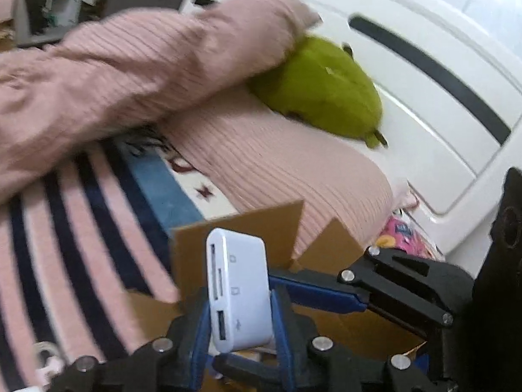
Input: In terms of width, is the white adapter smaller than 5.5 cm? Return JSON.
Output: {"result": true}
Input: Which side of the image would the cardboard box at (374, 336) move toward on its way to the white adapter, the left or the right? Return JSON.
Output: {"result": "left"}
Input: If the robot picked up the cardboard box at (374, 336) and carried it to the white adapter, would that object end up farther from the camera or closer to it than where it started? Return JSON.
Output: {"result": "closer"}
Input: To get to the white adapter, what vertical direction in the photo does the cardboard box at (374, 336) need to move in? Return JSON.
Output: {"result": "up"}
